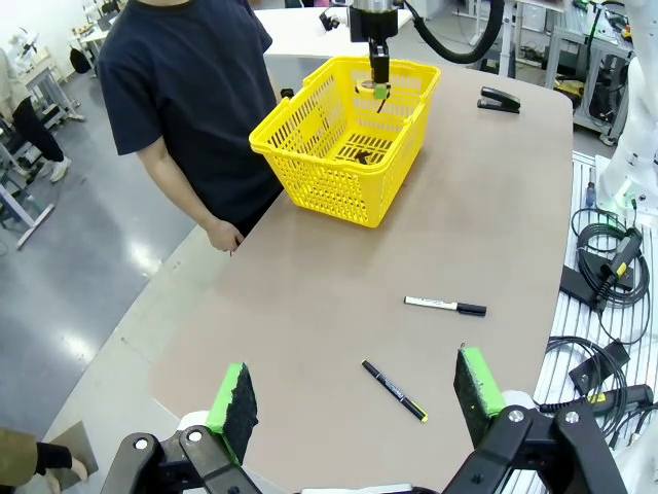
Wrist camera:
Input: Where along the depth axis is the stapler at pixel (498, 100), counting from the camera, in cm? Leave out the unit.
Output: 85.3
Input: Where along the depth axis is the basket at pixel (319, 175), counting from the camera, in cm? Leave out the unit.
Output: 60.6
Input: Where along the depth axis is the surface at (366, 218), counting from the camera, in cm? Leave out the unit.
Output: 66.7
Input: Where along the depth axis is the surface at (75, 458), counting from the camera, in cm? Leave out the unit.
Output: 131.6
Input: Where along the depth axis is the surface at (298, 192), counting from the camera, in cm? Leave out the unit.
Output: 70.1
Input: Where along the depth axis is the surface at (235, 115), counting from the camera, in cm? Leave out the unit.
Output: 80.6
